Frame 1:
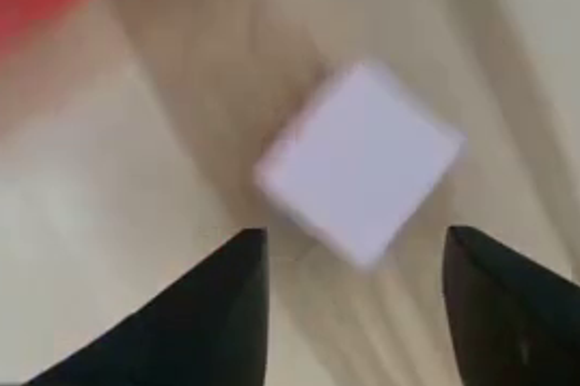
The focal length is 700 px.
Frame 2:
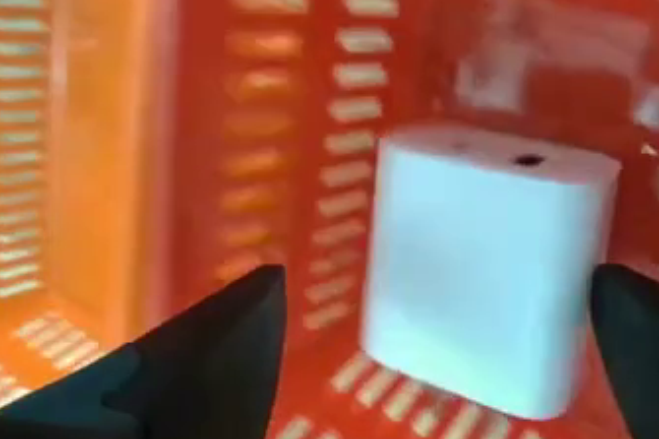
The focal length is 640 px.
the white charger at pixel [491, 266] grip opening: 3.7 cm.
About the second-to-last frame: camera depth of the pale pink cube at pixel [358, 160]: 19.5 cm.
